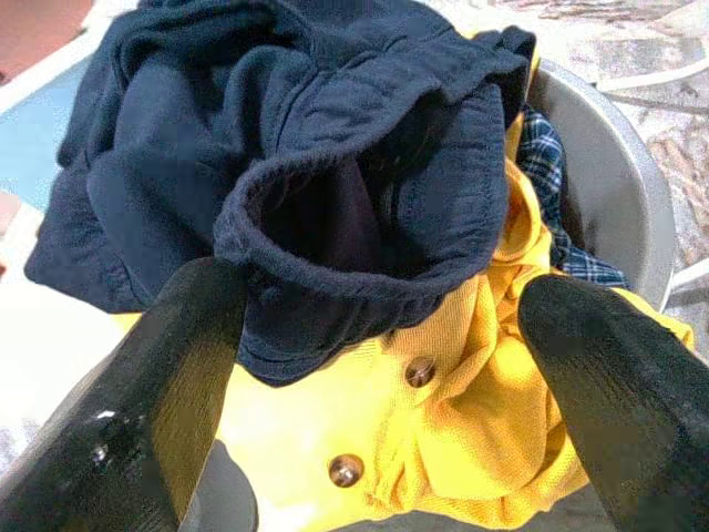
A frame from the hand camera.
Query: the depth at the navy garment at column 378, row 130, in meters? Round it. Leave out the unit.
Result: 0.14
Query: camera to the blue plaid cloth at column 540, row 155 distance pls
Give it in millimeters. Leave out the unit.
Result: 297
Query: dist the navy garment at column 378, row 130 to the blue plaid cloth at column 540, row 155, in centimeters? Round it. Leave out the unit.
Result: 20
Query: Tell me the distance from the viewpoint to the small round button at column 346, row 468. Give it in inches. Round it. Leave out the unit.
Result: 6
